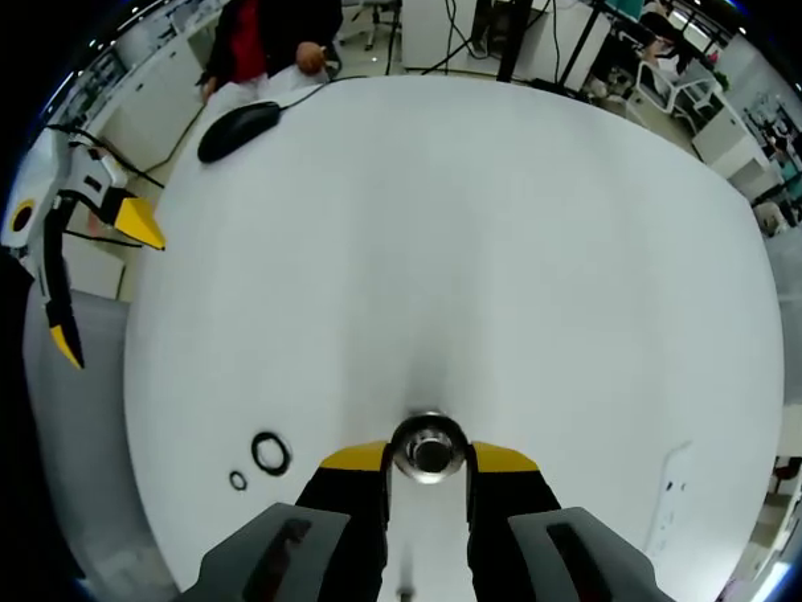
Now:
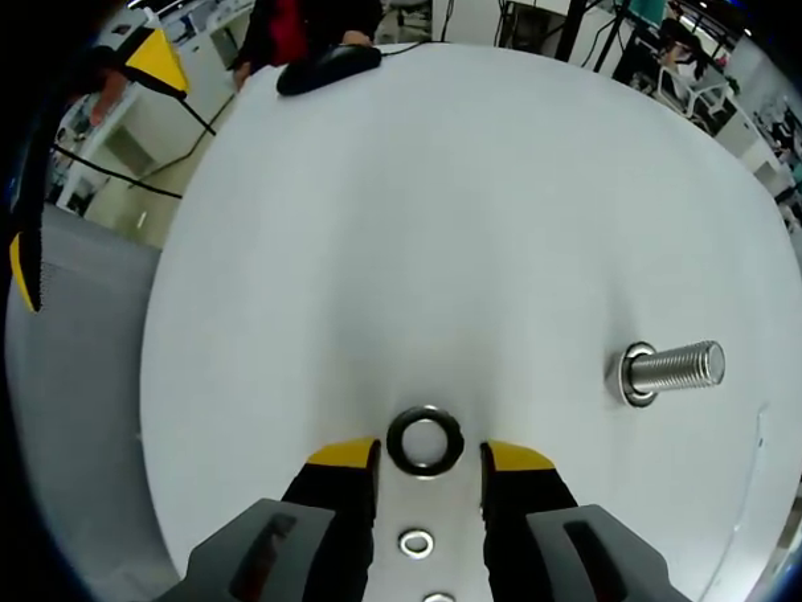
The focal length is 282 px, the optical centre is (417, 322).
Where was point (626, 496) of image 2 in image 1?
[439, 523]
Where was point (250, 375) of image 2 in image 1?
[186, 404]
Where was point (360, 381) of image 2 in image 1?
[238, 413]
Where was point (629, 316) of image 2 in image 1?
[439, 377]
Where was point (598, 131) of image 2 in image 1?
[473, 168]
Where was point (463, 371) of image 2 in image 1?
[291, 413]
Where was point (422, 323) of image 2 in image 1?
[268, 379]
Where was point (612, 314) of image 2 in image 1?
[417, 375]
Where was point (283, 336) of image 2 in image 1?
[200, 382]
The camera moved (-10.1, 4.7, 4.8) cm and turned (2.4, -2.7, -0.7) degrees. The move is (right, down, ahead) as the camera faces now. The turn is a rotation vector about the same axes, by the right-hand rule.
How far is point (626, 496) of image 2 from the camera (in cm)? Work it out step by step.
Same point in image 1: (439, 523)
Lens distortion: too large to triangulate
Depth by eye ≈ 10.6 cm
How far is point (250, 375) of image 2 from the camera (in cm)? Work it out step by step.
Same point in image 1: (186, 404)
Lens distortion: too large to triangulate
Depth by eye ≈ 13.0 cm
